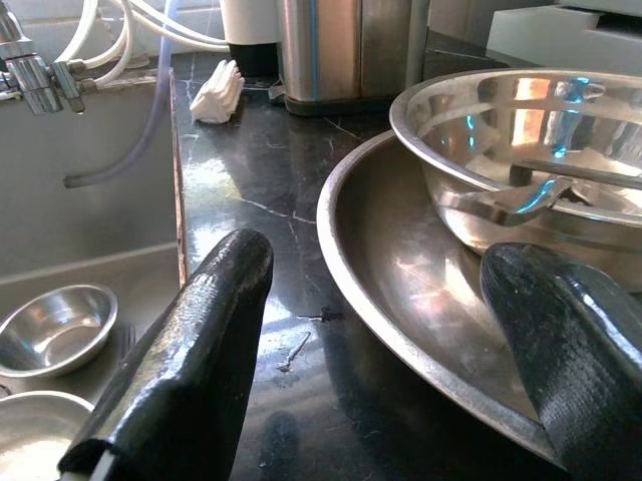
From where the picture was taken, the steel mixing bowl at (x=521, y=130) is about 19.4 centimetres away.
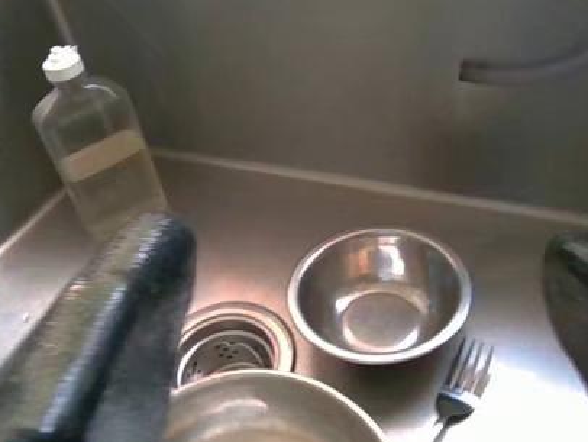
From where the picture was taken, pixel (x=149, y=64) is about 55.1 centimetres away.
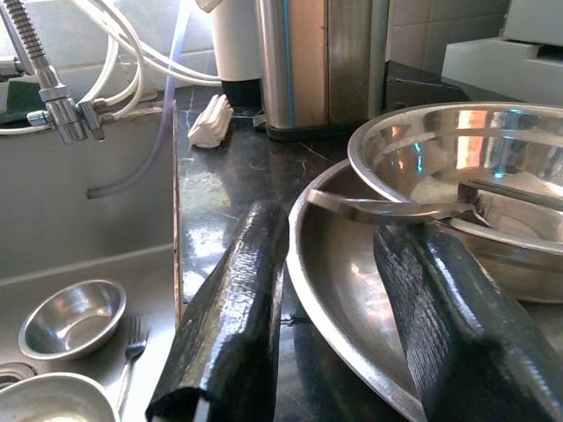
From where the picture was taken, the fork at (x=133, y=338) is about 44.6 centimetres away.
